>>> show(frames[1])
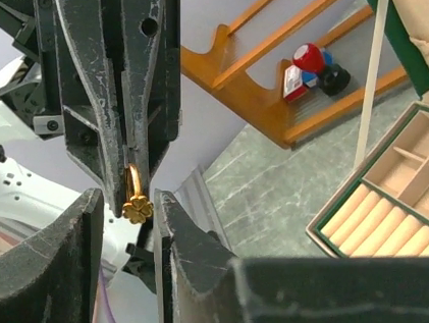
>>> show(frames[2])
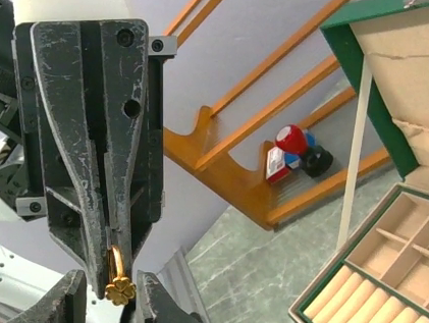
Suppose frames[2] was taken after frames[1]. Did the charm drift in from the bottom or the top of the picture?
the top
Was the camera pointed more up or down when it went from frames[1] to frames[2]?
up
